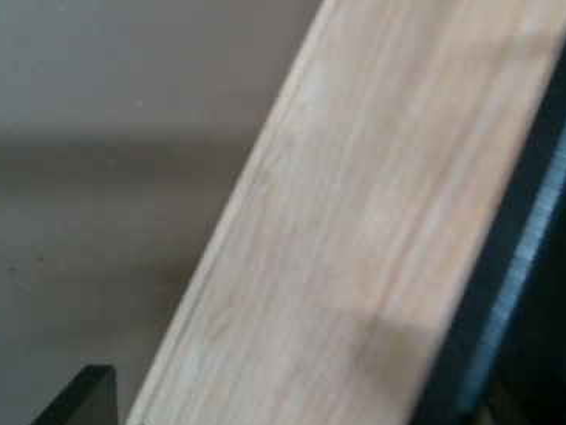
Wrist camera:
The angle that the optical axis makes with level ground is 54 degrees.
